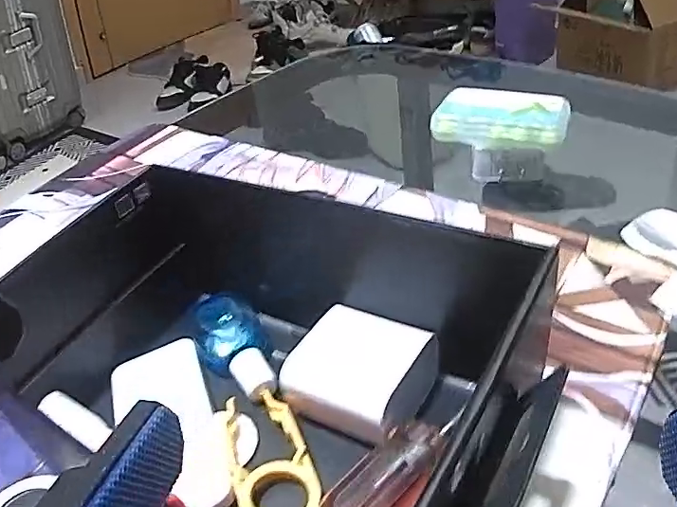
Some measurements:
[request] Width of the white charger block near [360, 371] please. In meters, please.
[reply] around 0.050 m
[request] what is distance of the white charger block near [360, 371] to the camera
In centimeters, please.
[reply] around 19.3 cm
